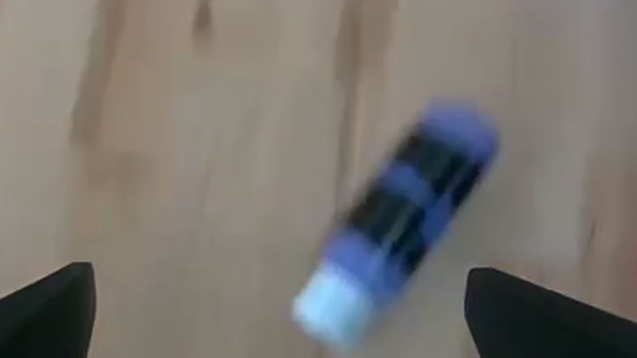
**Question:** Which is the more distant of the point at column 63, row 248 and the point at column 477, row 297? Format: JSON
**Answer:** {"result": "point at column 63, row 248"}

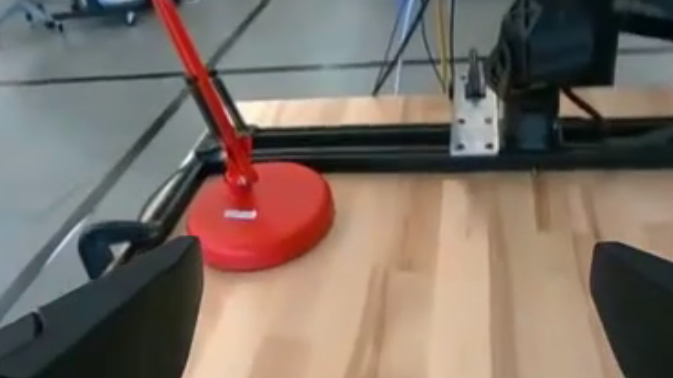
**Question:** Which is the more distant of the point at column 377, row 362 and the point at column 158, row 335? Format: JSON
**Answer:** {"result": "point at column 377, row 362"}

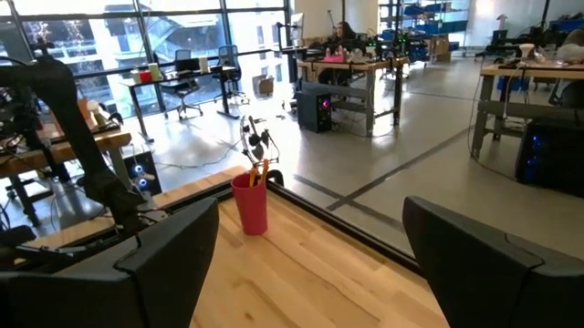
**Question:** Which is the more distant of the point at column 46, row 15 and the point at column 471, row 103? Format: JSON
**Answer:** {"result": "point at column 471, row 103"}

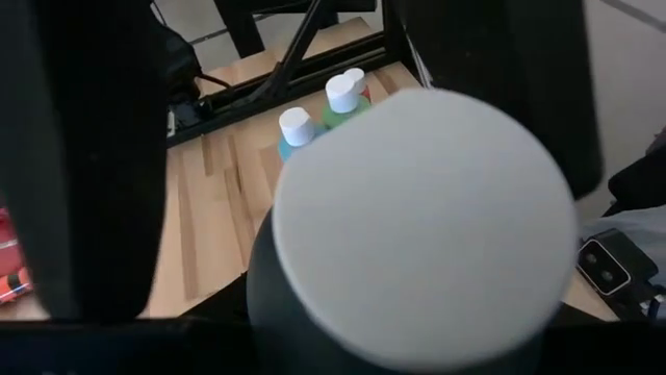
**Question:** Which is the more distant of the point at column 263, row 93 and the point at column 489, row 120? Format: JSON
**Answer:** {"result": "point at column 263, row 93"}

